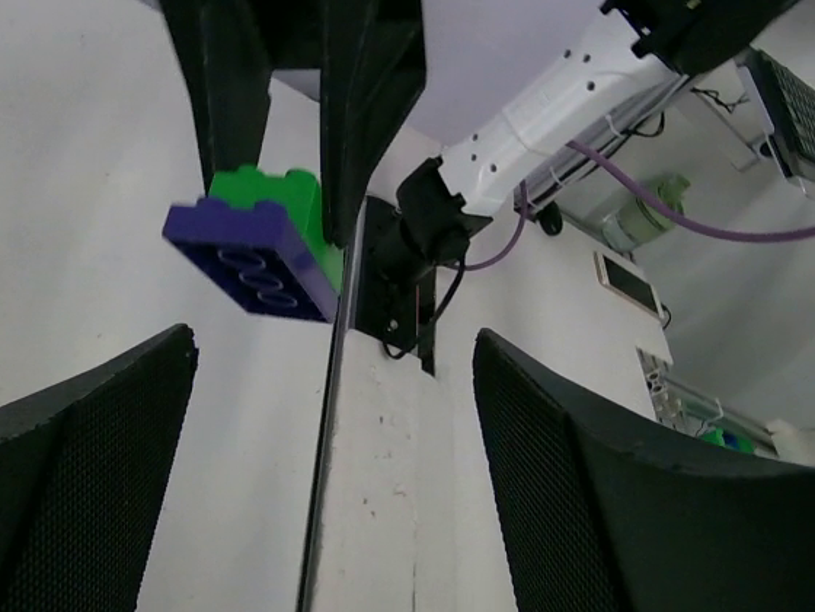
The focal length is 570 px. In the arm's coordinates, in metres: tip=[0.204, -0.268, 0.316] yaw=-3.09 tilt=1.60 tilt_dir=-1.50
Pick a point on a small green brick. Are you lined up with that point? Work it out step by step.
Small green brick: pixel (246, 185)
Where the gripper would land if it went straight down: (96, 576)
Gap right in the image ≈ -0.030 m, ignoring height (the point only appears right of the landing spot because of the viewpoint)
Gap up in the image ≈ 0.040 m
Image right, in the arm's axes = (cos(yaw), sin(yaw)) = (cos(-3.09), sin(-3.09)) = (-0.999, -0.052)
Image up, in the arm's axes = (-sin(yaw), cos(yaw)) = (0.052, -0.999)
Move = gap right × image right + gap up × image up = -0.030 × (-0.999, -0.052) + 0.040 × (0.052, -0.999) = (0.032, -0.038) m
Target = tip + move = (0.204, -0.268) + (0.032, -0.038) = (0.236, -0.306) m
Length of the move = √(0.032² + (-0.038)²) = 0.050 m
Lined up (within 0.02 m)? 0.050 ≥ 0.02, so no
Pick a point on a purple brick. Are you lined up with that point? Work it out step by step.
Purple brick: pixel (253, 251)
Where the gripper would land if it went straight down: (96, 576)
Gap right in the image ≈ -0.026 m, ignoring height (the point only appears right of the landing spot because of the viewpoint)
Gap up in the image ≈ 0.010 m
Image right, in the arm's axes = (cos(yaw), sin(yaw)) = (cos(-3.09), sin(-3.09)) = (-0.999, -0.052)
Image up, in the arm's axes = (-sin(yaw), cos(yaw)) = (0.052, -0.999)
Move = gap right × image right + gap up × image up = -0.026 × (-0.999, -0.052) + 0.010 × (0.052, -0.999) = (0.026, -0.009) m
Target = tip + move = (0.204, -0.268) + (0.026, -0.009) = (0.230, -0.277) m
Length of the move = √(0.026² + (-0.009)²) = 0.028 m
Lined up (within 0.02 m)? 0.028 ≥ 0.02, so no
